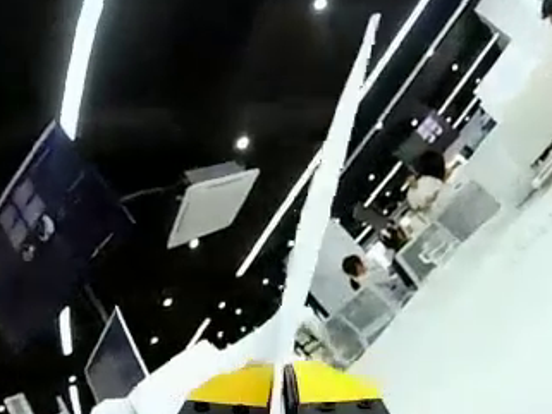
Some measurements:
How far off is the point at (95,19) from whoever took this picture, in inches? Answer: Around 56.5 inches.
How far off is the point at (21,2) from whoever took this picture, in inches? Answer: Around 56.6 inches.
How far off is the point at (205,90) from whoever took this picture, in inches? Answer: Around 112.9 inches.
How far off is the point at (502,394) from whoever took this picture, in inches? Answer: Around 6.1 inches.
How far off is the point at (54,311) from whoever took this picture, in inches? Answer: Around 29.0 inches.
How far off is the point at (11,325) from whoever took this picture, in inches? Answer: Around 29.5 inches.
